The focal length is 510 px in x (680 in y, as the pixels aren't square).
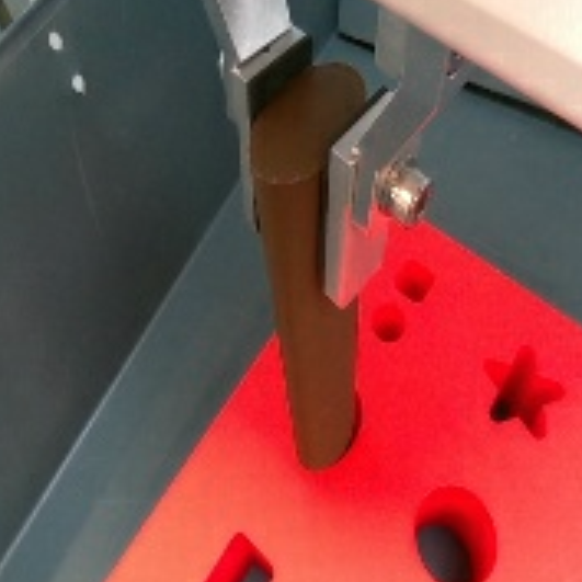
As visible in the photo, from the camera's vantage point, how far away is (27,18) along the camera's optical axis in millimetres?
259

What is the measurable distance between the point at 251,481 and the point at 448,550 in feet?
0.352

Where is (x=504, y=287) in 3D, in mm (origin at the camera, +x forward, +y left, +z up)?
(275, -114, 1)

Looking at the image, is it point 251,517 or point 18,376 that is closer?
point 251,517

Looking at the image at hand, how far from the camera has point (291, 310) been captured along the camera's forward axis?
149mm

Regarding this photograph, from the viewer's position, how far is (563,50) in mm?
68

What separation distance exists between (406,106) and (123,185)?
0.244m

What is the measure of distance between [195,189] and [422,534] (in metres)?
0.224

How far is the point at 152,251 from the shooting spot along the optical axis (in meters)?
0.341

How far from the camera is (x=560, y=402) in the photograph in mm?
245

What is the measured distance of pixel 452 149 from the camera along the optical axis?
1.270 ft

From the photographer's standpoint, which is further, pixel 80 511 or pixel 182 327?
pixel 182 327

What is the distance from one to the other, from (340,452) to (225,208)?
0.639ft

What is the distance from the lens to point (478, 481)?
232mm

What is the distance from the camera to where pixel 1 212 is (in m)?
0.260

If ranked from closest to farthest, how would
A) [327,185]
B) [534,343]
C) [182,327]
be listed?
1. [327,185]
2. [534,343]
3. [182,327]

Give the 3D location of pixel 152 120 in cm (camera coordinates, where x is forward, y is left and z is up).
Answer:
(32.5, 8.6, 8.0)

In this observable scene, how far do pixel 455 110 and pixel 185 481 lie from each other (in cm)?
29.5

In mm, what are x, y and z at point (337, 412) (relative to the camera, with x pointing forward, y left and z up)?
(202, -18, -36)

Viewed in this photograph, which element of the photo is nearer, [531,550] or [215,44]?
[531,550]

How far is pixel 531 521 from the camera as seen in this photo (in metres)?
0.223

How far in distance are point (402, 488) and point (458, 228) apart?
0.170 m

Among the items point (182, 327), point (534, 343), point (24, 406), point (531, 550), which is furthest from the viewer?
point (182, 327)
